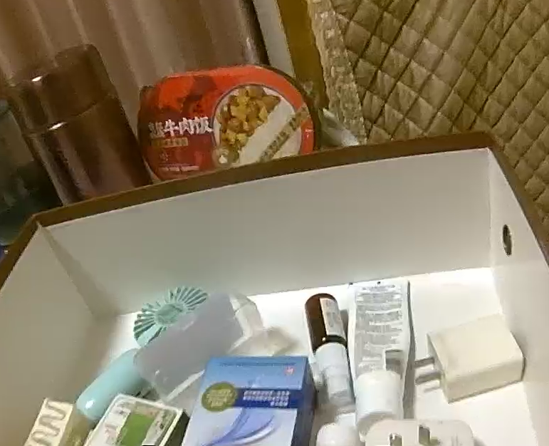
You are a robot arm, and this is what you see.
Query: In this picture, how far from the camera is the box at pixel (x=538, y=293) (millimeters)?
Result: 257 millimeters
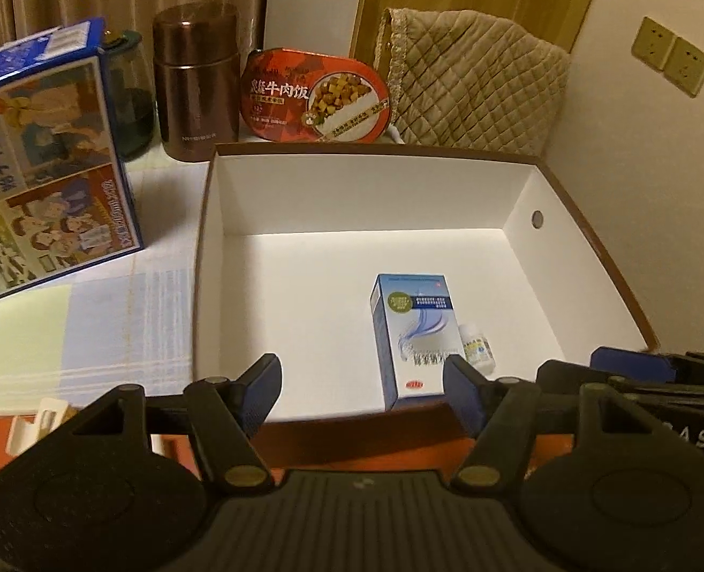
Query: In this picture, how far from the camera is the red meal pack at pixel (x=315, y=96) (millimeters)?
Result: 484 millimeters
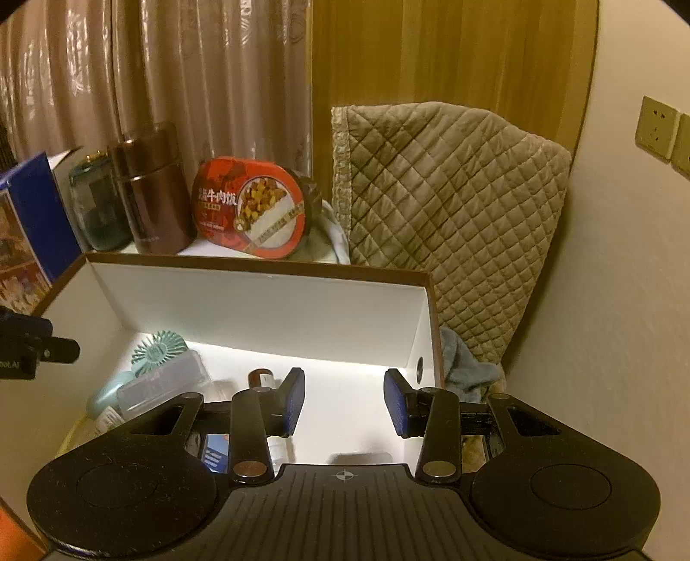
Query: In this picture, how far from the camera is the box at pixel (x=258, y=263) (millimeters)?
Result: 242 millimeters
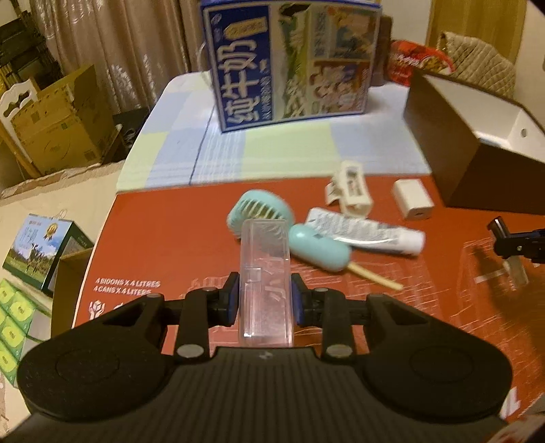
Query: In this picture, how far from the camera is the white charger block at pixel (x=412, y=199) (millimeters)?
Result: 283 millimeters
